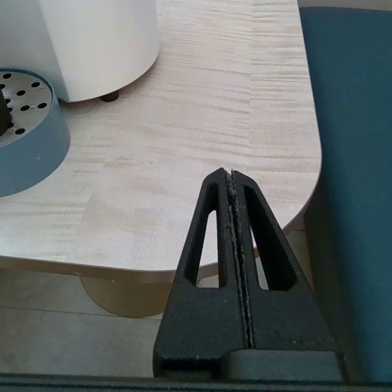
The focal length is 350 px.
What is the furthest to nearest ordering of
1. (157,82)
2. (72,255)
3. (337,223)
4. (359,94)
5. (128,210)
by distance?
1. (359,94)
2. (337,223)
3. (157,82)
4. (128,210)
5. (72,255)

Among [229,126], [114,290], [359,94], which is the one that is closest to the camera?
[229,126]

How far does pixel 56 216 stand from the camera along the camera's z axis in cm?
29.0

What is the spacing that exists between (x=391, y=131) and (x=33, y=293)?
3.577ft

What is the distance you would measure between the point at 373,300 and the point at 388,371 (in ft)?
0.339

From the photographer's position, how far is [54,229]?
0.923 ft

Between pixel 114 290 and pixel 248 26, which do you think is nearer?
pixel 248 26

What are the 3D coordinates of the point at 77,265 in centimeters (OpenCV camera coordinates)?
(-8.9, 5.2, 26.4)

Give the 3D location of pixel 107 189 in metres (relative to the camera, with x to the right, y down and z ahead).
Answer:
(-0.077, -0.005, 0.306)

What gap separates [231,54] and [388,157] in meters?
0.470

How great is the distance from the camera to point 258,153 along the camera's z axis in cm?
33.1

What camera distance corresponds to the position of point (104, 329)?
3.304ft

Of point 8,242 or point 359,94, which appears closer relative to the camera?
point 8,242

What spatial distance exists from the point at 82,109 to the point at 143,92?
6.9 centimetres

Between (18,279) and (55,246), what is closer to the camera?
(55,246)

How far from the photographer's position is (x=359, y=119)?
2.641 ft

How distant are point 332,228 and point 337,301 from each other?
0.136 metres

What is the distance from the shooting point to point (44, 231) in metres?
0.280

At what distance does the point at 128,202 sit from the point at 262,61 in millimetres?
258

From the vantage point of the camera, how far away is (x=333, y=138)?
775 mm

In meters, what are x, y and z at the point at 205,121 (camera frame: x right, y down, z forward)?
(0.009, -0.077, 0.361)

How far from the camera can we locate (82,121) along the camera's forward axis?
36.3 centimetres

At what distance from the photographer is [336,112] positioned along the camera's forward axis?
0.825m
